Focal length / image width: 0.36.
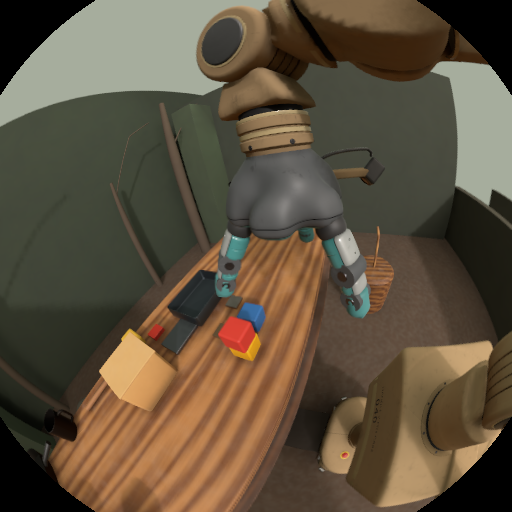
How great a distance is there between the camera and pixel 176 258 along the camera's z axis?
2.894 meters

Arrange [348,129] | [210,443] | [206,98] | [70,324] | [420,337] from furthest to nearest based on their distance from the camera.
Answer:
[206,98] > [348,129] > [70,324] > [420,337] > [210,443]

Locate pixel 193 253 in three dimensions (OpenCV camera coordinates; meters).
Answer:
(-1.086, -0.043, 3.036)

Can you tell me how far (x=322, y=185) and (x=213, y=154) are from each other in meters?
2.903

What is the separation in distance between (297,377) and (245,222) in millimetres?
474

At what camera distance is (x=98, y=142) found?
4.407ft

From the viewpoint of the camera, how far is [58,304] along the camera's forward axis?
1.114 metres

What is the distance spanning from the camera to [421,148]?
139.7cm

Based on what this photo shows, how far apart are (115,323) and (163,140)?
2860 mm

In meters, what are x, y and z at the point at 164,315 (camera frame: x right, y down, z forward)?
(-0.349, 0.227, 0.609)

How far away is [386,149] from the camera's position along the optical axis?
1.677 metres

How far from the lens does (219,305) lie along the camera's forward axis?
0.610m

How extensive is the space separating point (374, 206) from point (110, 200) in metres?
3.621

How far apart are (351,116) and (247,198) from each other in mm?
2619

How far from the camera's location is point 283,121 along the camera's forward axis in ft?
0.312

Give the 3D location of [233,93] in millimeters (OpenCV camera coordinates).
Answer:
(-16, -116, 93)

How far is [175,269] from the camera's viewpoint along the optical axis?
2.718m

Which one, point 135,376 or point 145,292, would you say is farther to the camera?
point 145,292

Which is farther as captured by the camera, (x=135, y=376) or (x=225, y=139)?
(x=225, y=139)

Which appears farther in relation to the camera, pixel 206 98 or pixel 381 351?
pixel 206 98

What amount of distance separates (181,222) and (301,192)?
3.167m

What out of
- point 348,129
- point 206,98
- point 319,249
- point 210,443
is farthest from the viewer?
point 206,98

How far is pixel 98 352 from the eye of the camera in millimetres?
1456
